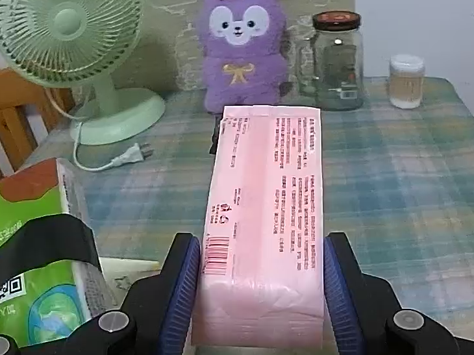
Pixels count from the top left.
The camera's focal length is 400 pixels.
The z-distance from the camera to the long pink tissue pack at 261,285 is 11.2 cm.
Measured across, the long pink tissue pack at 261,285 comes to 3.7 cm.
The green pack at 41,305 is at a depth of 9.6 cm.
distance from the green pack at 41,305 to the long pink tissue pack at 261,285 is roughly 6.5 cm
